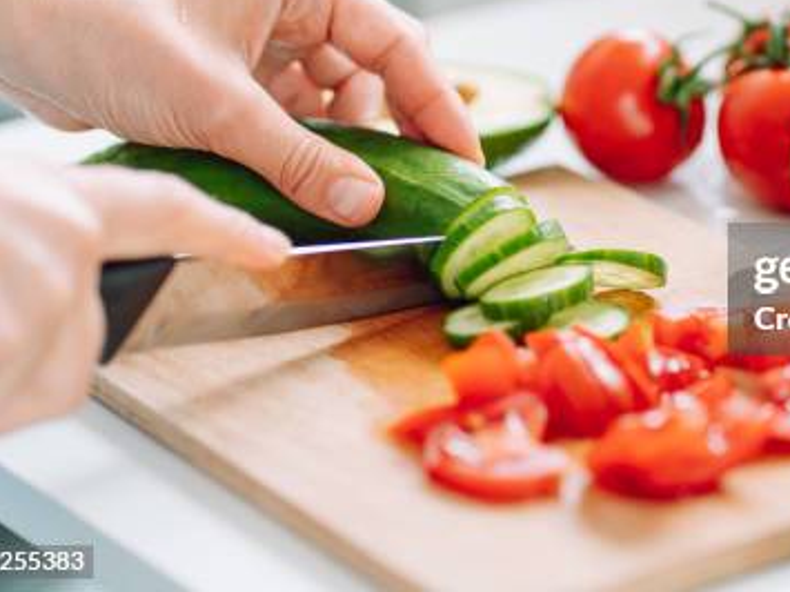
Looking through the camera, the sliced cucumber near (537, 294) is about 95.4 cm away.
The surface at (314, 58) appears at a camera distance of 108.8 cm.
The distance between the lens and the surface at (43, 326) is 80.3 cm.
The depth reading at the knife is 96.0 cm.
